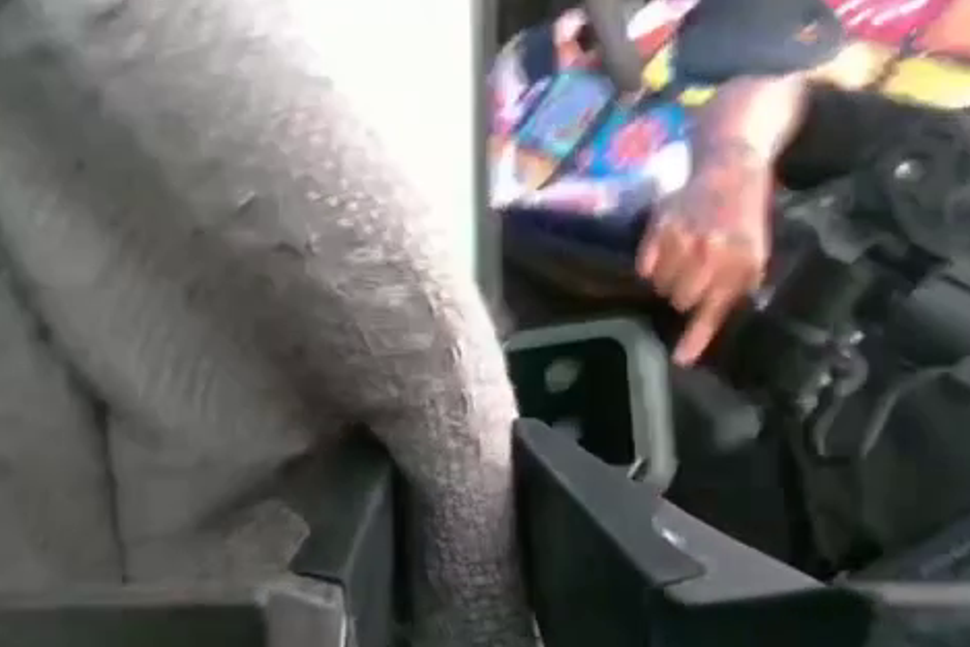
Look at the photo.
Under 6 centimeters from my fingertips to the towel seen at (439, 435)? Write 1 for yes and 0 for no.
1
